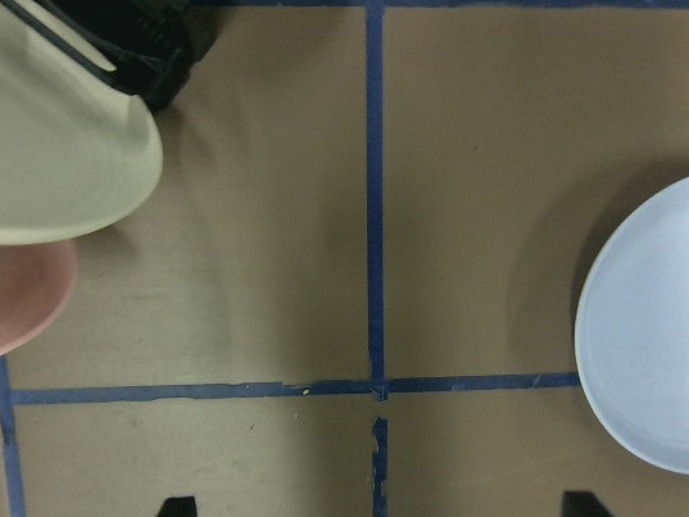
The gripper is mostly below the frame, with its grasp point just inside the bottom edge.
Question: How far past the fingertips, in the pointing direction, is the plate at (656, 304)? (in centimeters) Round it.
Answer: 23 centimeters

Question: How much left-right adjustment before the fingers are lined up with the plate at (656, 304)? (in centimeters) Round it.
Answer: Right: 20 centimeters

